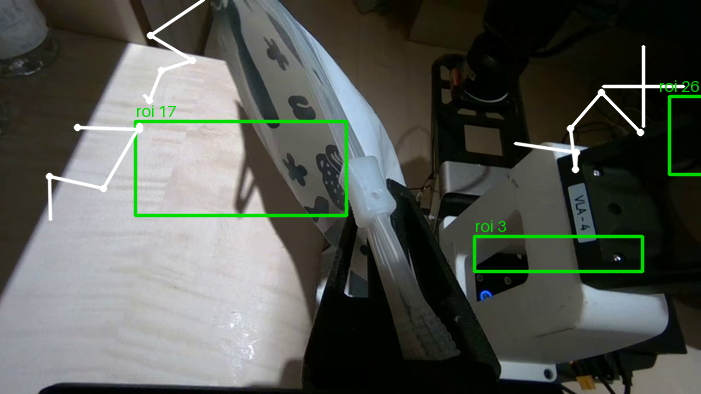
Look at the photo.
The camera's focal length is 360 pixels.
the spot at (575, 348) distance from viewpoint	27 centimeters
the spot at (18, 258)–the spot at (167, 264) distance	10 centimeters
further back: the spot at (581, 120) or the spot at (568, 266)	The spot at (581, 120)
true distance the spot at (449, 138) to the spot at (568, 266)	33 centimeters
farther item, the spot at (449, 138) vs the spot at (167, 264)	The spot at (449, 138)
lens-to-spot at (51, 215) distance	26 centimeters
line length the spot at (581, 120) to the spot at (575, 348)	156 centimeters
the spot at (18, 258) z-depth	24 centimeters
